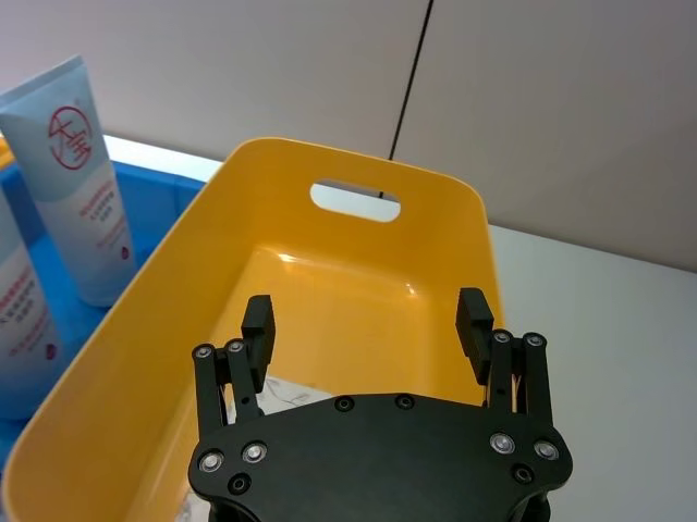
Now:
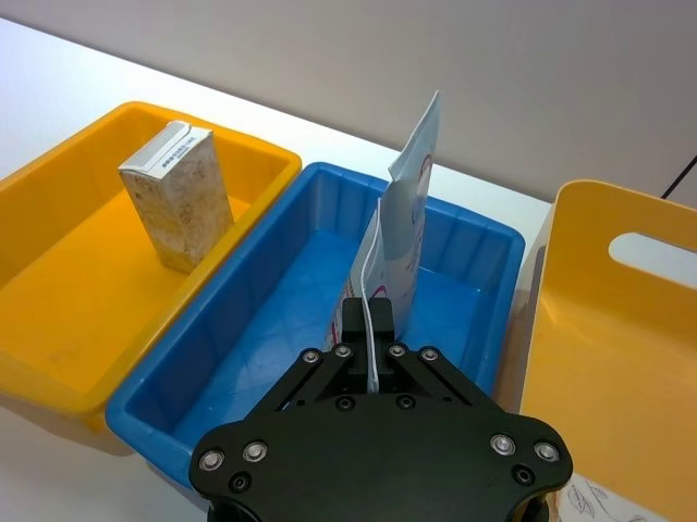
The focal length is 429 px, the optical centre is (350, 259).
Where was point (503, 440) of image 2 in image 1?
on the gripper
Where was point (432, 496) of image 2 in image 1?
on the gripper
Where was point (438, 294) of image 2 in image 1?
hidden
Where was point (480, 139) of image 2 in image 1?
[229, 127]
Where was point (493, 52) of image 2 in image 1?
[211, 46]
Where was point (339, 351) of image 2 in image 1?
on the gripper
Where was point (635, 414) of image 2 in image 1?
[339, 327]
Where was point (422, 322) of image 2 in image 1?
hidden
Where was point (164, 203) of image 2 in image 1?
out of view
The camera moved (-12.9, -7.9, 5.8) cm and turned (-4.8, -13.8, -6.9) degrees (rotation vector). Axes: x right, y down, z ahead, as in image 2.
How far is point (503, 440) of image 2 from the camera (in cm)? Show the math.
Match in image 1: it moves with the camera, so can't triangulate
Depth by eye ≈ 10.9 cm
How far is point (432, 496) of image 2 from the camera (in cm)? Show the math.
Match in image 1: it moves with the camera, so can't triangulate
Depth by eye ≈ 9.6 cm
